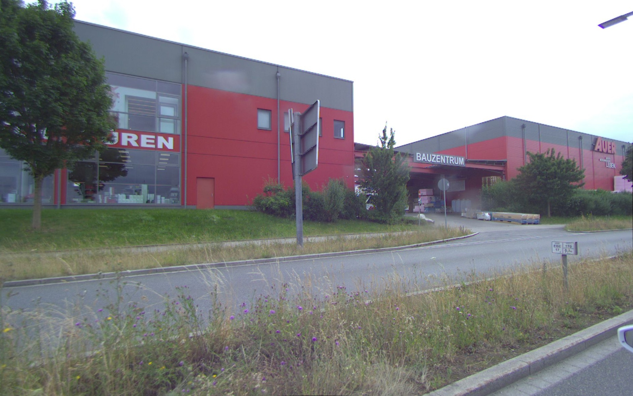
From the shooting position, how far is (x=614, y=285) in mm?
5410

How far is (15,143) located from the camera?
14.5 m

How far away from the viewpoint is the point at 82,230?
45.9 ft

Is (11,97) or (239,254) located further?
(11,97)

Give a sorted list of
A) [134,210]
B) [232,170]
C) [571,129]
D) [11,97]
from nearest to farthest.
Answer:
[11,97] → [134,210] → [232,170] → [571,129]

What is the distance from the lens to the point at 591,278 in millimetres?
6100

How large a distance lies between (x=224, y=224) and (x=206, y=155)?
766 centimetres

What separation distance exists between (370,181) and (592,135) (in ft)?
155

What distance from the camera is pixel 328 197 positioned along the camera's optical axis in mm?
20469

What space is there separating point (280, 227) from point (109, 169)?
21.9 m

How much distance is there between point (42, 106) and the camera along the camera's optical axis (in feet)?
39.7

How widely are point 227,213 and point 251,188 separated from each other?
16.4 ft

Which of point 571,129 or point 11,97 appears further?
point 571,129

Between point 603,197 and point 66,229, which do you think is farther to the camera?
point 603,197

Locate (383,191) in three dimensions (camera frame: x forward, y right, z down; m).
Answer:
(22.08, 4.38, -0.56)

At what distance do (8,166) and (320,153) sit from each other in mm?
21172

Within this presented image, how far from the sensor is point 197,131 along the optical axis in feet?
73.3

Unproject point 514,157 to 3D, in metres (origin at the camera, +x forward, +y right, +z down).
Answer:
(39.78, 23.97, -5.06)

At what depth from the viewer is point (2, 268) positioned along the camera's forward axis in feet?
23.5

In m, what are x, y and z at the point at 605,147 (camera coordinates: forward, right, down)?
(50.61, 44.64, -7.89)

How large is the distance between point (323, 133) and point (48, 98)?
721 inches

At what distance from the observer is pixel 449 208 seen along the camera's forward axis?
44.3 m

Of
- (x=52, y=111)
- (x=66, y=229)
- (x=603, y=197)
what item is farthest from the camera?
(x=603, y=197)
